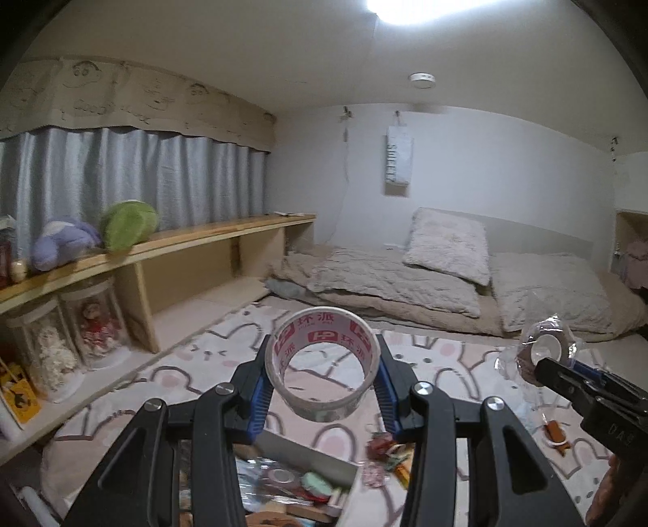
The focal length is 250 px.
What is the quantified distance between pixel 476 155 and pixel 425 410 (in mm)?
1336

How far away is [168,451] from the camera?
0.051 meters

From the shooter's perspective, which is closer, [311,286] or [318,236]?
[311,286]

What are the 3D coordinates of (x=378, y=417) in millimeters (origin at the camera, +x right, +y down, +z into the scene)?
(121, 295, 461)

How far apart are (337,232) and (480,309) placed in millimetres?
841

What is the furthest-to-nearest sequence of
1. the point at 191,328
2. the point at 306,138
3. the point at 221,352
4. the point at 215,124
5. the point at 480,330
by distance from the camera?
the point at 306,138
the point at 215,124
the point at 480,330
the point at 191,328
the point at 221,352

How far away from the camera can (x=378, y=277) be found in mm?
915

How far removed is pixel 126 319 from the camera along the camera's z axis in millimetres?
518

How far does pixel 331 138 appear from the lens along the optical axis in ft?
3.971

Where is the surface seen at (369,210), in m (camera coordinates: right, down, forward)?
(0.251, -0.355, 1.256)

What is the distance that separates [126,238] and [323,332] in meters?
0.499

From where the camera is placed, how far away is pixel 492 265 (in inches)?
37.22

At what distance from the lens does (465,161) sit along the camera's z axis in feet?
3.255

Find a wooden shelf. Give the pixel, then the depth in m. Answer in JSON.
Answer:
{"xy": [170, 247], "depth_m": 0.545}

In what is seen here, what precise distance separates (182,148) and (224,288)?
2.082ft

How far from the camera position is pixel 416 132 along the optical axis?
104.0cm

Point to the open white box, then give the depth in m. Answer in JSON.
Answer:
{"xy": [320, 466], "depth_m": 0.272}

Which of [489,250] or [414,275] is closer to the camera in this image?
[414,275]

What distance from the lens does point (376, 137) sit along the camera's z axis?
1.123 m
